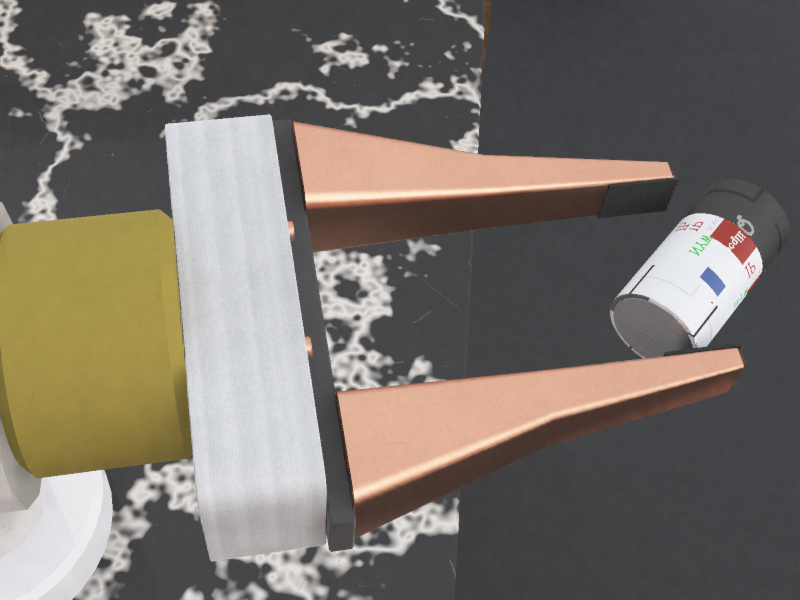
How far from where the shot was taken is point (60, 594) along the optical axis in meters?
0.569

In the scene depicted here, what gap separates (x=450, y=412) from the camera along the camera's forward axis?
10.50 inches

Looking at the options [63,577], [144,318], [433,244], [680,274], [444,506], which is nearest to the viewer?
[144,318]

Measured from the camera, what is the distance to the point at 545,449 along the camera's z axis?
5.497 feet

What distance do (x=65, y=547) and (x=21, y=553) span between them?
21 millimetres

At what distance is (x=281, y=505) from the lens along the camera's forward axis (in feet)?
0.818

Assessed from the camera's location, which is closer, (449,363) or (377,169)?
(377,169)

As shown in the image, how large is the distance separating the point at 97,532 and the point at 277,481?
36.7 cm

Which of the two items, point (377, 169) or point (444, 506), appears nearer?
point (377, 169)

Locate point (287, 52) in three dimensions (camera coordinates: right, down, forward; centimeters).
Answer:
(-8.1, -17.8, 81.9)

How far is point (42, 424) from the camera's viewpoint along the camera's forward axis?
0.840 feet

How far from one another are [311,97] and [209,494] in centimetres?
58.0

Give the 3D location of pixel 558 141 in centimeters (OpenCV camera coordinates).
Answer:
(28.1, -28.1, 202.2)

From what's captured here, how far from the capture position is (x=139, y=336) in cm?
25.5

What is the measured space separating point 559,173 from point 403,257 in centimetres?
40.9

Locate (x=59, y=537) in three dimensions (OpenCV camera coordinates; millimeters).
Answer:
(-170, 119, 569)

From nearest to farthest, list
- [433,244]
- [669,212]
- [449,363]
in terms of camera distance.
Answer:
[449,363]
[433,244]
[669,212]

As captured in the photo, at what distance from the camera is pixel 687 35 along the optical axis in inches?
86.08

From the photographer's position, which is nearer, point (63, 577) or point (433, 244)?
point (63, 577)

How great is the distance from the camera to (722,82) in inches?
83.34

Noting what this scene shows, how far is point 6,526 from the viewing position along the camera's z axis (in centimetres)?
54.6

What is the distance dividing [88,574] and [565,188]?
0.385 meters
